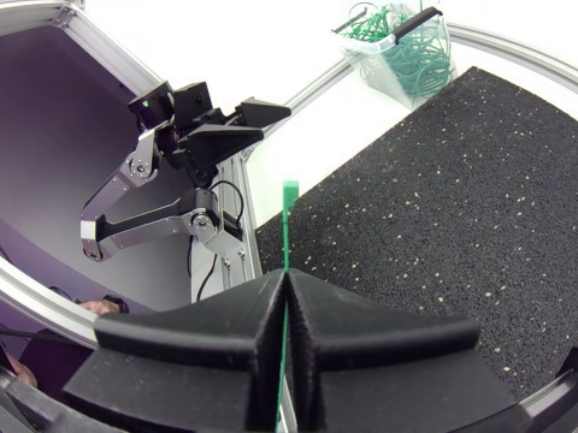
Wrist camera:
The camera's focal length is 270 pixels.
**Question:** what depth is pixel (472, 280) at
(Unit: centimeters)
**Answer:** 26.0 cm

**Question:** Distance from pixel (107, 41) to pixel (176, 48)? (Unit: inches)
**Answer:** 8.0 in

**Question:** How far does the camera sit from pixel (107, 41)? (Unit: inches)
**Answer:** 19.5 in

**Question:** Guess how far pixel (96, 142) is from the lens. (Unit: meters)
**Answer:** 1.729 m

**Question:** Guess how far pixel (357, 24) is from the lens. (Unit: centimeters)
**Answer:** 49.8 cm

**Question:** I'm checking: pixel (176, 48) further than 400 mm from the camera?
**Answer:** yes

